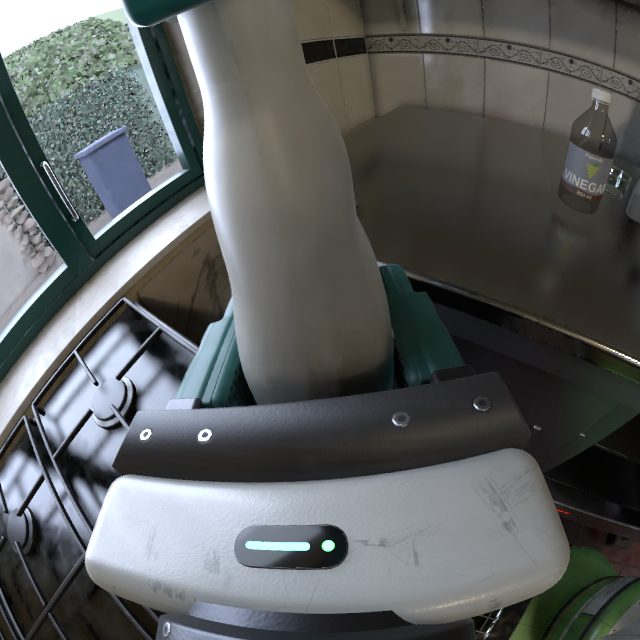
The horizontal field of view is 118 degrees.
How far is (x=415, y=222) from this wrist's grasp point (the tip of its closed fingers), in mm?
312

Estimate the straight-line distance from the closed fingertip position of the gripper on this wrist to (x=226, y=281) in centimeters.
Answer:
58.9

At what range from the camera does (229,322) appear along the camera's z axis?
12.2cm

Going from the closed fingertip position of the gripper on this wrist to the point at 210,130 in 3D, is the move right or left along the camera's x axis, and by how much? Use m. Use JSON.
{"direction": "left", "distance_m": 0.026}

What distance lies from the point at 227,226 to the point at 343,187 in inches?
1.16

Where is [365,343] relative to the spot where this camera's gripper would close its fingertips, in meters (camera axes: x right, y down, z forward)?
(0.012, 0.016, -0.070)

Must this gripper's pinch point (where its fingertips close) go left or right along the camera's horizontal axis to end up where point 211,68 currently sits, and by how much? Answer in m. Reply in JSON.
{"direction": "left", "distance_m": 0.024}

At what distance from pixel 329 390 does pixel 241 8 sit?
95mm

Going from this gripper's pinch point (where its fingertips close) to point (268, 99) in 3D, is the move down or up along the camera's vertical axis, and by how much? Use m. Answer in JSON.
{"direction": "up", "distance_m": 0.038}

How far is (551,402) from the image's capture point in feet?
1.24

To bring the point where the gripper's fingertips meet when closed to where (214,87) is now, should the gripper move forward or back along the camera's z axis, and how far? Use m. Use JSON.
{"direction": "back", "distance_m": 0.100}

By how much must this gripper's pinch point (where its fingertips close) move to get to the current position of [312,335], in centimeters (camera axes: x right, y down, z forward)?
(-0.2, 1.4, -7.7)

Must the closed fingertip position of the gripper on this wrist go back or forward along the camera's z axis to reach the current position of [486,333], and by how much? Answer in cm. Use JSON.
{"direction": "forward", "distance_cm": 19.6}

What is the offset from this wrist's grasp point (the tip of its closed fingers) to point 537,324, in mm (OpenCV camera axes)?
(233, 15, 123)

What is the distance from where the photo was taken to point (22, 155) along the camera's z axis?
305 millimetres

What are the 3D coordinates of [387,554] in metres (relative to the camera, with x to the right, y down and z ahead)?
(0.010, 0.036, 0.037)

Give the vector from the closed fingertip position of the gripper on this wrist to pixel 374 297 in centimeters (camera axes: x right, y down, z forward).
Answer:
(1.6, 0.3, -6.4)

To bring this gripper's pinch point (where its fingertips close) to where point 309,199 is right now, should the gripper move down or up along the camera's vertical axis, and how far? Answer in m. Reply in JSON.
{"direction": "up", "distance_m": 0.017}

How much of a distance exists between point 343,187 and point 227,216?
29 mm

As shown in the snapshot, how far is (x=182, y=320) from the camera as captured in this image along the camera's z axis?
0.62 m
